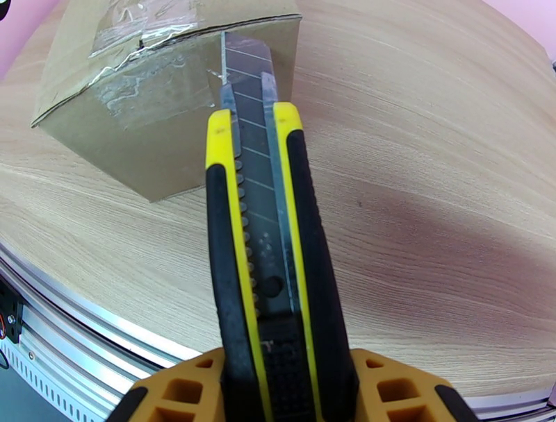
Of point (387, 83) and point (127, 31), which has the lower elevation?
point (387, 83)
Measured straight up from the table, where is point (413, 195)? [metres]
around 0.000 meters
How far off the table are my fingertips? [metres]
around 0.148 meters
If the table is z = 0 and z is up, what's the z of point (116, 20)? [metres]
around 0.161 meters
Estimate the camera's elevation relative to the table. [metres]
around 0.245 meters
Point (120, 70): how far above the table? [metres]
around 0.160 meters
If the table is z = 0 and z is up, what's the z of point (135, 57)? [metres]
around 0.161 meters
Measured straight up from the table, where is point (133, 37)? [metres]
around 0.161 meters
